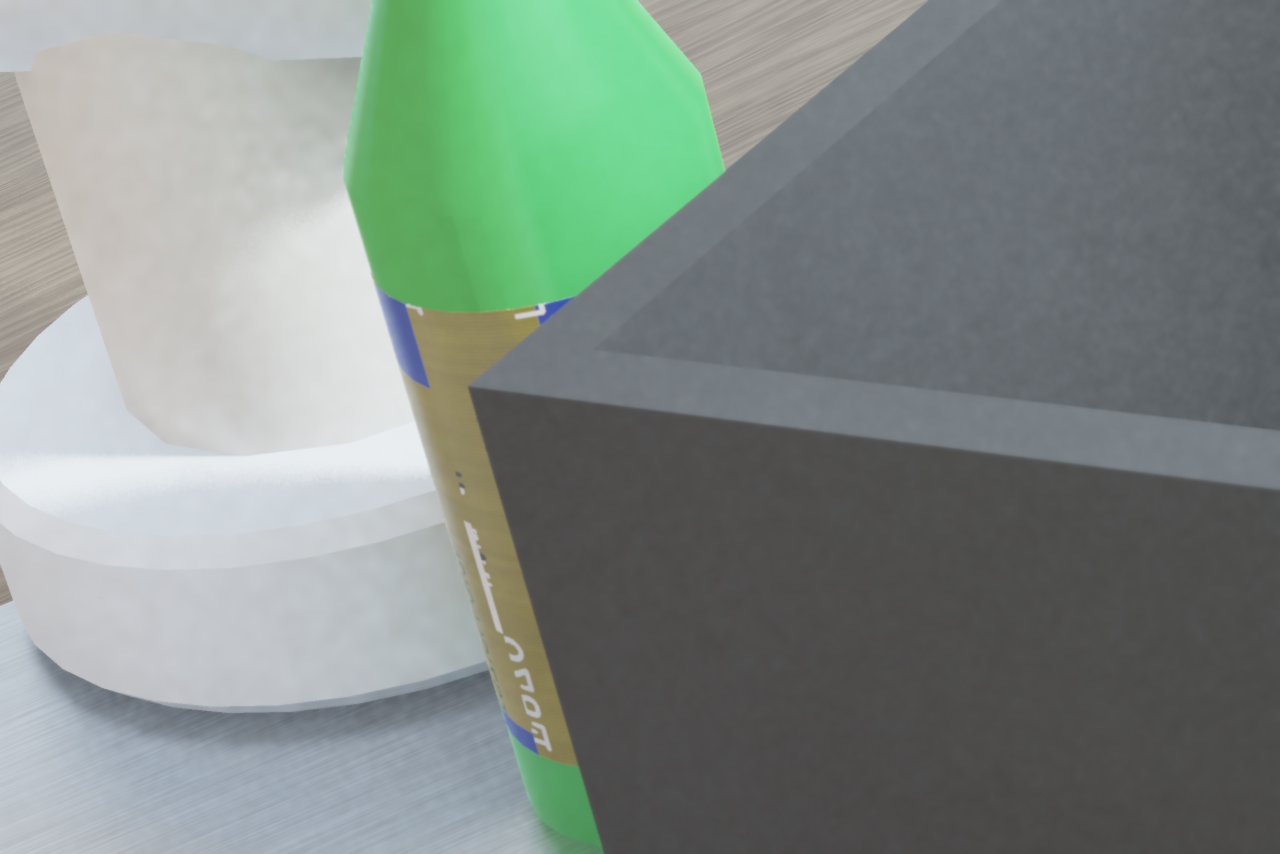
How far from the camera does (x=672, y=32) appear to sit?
0.959m

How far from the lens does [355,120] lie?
25.21 inches

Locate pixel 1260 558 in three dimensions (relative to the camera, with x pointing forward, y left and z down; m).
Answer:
(0.491, -0.069, 0.015)

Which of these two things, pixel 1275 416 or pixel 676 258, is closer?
pixel 676 258

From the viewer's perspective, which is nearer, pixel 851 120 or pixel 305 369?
pixel 851 120

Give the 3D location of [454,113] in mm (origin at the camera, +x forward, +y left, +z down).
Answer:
(623, 26, -44)

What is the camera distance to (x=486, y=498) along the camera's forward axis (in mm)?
651

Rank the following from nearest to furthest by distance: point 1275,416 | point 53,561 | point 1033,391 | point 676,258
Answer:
point 676,258
point 1033,391
point 1275,416
point 53,561

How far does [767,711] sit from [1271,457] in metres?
0.088

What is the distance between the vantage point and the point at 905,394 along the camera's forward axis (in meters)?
0.524

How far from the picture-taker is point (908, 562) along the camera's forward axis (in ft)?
1.718

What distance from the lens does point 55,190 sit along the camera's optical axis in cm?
75.1

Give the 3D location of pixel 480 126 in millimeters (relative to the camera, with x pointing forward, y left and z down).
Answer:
(622, 22, -42)

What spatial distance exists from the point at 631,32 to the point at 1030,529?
0.148 meters

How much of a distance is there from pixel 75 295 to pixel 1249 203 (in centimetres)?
31.3

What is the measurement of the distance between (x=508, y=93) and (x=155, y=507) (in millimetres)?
144

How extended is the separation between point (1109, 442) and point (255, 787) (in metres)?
0.252

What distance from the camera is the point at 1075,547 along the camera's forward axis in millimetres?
506

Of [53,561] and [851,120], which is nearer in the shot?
[851,120]

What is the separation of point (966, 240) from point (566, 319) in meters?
0.079

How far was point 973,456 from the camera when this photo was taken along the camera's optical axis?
0.508 m

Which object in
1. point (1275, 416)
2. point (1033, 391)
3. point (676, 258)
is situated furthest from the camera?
point (1275, 416)

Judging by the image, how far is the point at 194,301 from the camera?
732 millimetres
